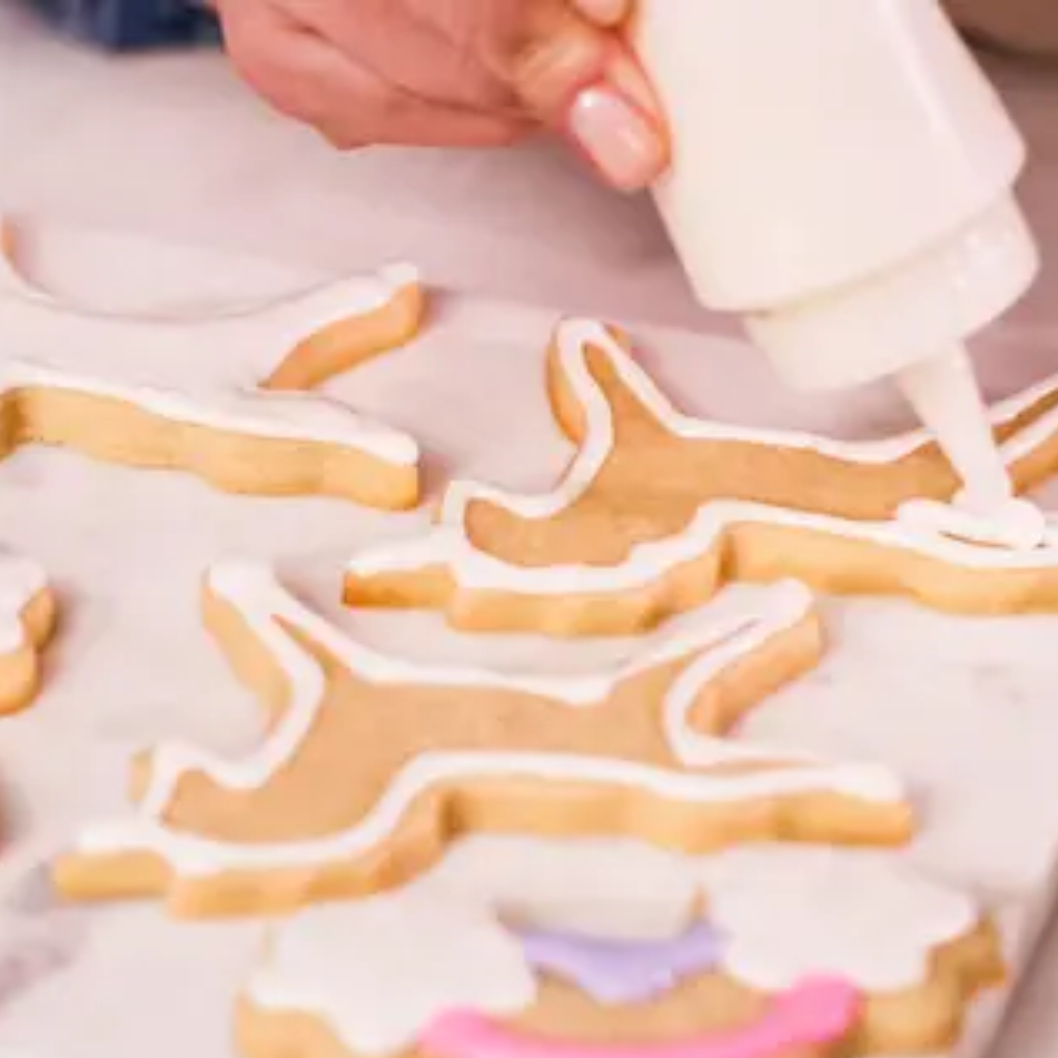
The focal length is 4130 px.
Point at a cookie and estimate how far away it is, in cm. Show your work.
Position in the image: (475, 759)
Edges: (61, 859), (889, 772)
Size in pixels = sqrt((889 - 61)^2 + (859 - 772)^2) = 833 px
Physical size: about 9.2 cm
Distance from the camera = focal length * physical size / size in pixels = 4130 * 9.2 / 833 = 45.6 cm
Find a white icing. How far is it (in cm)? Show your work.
Position in the image: (428, 772)
Edges: (81, 839), (889, 772)
Size in pixels = sqrt((889 - 81)^2 + (839 - 772)^2) = 811 px
Physical size: about 9.3 cm
Distance from the camera = focal length * physical size / size in pixels = 4130 * 9.3 / 811 = 47.4 cm
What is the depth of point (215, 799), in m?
0.458
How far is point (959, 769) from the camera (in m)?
0.468
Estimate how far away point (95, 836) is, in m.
0.452
